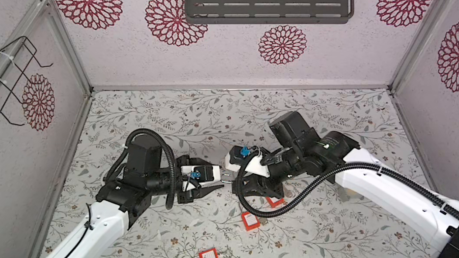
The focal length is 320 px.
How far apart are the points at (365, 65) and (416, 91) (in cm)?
20.0
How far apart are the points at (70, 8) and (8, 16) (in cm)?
21.4
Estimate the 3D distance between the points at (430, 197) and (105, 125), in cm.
97.3
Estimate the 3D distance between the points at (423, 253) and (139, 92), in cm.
103.0
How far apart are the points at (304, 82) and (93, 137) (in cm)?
80.6
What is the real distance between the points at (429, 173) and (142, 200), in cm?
94.3
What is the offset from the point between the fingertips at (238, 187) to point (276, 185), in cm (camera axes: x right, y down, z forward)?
7.9, -1.6, -6.4
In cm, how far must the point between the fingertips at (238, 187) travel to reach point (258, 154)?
14.2
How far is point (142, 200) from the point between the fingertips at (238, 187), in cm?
23.9
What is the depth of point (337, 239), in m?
0.880
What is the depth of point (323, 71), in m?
1.240
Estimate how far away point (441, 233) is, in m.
0.438
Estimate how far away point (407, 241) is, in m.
0.878
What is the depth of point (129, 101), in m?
1.192
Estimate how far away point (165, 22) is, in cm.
106.4
